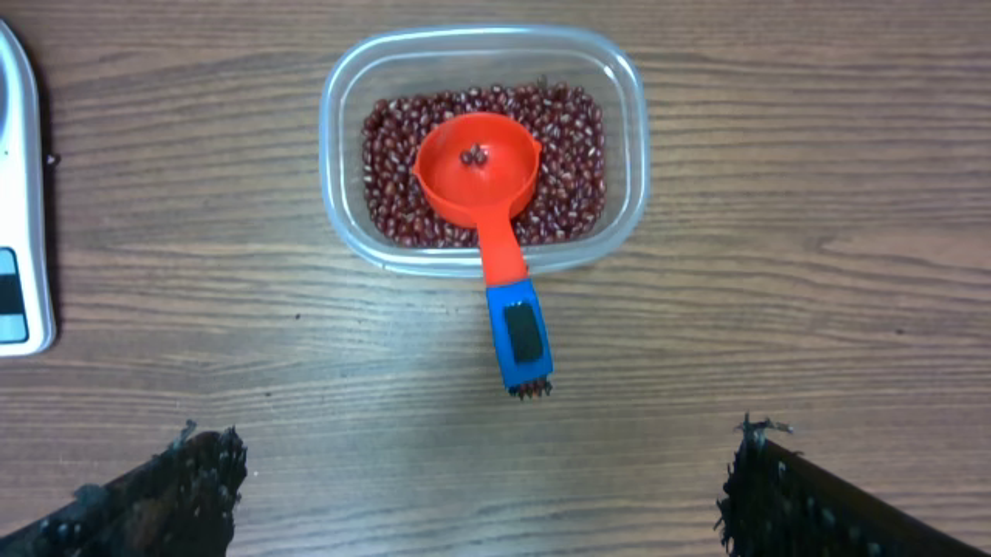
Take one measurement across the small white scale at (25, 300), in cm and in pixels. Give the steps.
Physical size ≈ 16.9 cm
Opposite edges: (27, 62), (27, 355)
Size in pixels = 355 − 62 = 293 px
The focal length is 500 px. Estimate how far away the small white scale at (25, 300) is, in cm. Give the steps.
Distance from the camera = focal length × physical size / size in pixels = 500 × 16.9 / 293 = 28.8 cm
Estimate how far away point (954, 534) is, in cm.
32.2
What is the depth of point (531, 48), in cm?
25.0
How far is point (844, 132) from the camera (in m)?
0.323
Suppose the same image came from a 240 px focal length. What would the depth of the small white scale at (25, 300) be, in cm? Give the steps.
Distance from the camera = focal length × physical size / size in pixels = 240 × 16.9 / 293 = 13.8 cm
